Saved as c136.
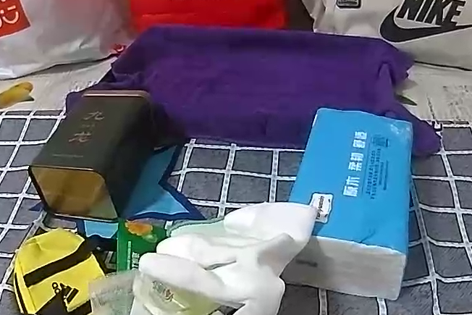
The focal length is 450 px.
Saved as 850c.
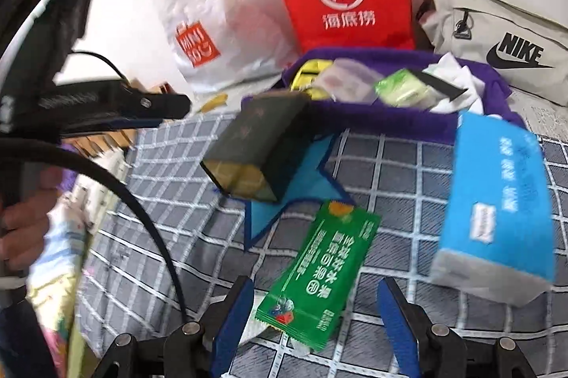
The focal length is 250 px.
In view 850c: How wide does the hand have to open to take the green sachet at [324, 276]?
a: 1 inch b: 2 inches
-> b
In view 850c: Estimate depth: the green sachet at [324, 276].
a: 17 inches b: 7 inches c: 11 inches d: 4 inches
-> b
